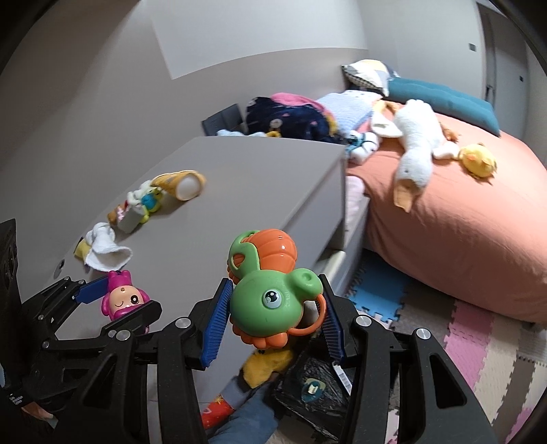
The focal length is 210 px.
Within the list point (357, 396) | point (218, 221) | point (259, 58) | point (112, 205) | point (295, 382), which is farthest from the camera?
point (259, 58)

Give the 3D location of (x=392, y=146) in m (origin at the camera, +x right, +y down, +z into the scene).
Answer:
(0.554, -0.387, 0.807)

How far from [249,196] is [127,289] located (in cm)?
21.7

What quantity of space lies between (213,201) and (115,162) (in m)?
0.379

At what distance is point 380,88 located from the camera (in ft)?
4.044

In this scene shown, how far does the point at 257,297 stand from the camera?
92 millimetres

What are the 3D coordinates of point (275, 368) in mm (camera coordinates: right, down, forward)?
(8, 543, 693)

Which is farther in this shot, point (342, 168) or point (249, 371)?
point (249, 371)

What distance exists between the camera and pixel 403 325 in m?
0.724

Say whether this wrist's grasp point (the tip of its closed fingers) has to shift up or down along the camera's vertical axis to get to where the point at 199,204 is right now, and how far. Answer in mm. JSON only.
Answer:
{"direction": "up", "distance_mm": 77}

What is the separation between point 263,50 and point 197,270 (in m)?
0.935

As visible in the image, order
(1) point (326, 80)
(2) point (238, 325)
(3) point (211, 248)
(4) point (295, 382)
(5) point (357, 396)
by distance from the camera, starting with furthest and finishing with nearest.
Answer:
(1) point (326, 80)
(4) point (295, 382)
(3) point (211, 248)
(2) point (238, 325)
(5) point (357, 396)

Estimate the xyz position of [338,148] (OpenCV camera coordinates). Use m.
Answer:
(0.118, -0.149, 0.353)

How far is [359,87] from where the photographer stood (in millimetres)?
1386

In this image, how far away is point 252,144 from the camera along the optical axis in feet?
1.450

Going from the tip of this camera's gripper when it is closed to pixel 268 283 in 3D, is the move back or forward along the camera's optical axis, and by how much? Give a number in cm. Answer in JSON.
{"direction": "back", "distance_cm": 3.3}

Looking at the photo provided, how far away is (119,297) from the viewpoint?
4.84 inches

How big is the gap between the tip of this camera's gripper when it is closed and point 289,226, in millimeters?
144

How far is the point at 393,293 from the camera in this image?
33.07 inches

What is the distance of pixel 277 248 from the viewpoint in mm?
114

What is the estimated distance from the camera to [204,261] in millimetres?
242

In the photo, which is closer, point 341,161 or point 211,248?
point 211,248

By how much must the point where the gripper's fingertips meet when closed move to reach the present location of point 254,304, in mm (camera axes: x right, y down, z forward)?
(-10, -3, -38)

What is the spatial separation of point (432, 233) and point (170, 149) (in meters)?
0.934

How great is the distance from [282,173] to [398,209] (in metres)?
0.528

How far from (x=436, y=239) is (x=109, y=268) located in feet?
3.029

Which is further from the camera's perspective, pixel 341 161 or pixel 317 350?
pixel 317 350
